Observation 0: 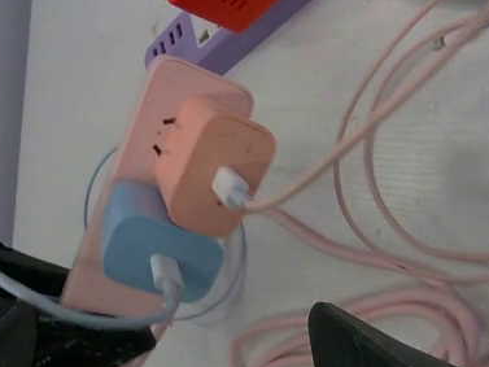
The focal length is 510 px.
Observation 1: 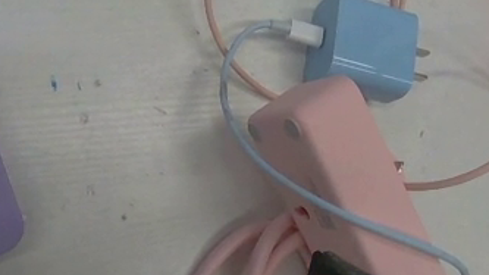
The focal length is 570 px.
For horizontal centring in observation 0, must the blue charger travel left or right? Right.
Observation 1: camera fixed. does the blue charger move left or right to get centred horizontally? Left.
